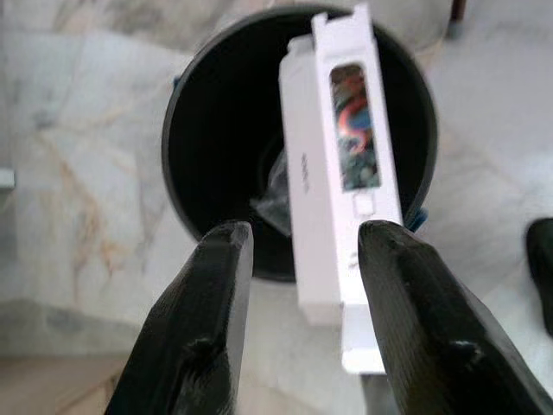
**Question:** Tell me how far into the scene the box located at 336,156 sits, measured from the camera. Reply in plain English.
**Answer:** About 33.0 centimetres from the camera.

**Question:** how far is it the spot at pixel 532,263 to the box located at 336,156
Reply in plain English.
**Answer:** Close to 44.9 centimetres.

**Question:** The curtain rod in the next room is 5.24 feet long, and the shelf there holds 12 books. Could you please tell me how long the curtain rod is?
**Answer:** 5.24 feet

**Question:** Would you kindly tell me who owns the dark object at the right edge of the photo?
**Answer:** Can't tell from the photo

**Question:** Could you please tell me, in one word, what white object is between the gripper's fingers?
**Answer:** Box

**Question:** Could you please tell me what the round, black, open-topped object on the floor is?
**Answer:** A black bin

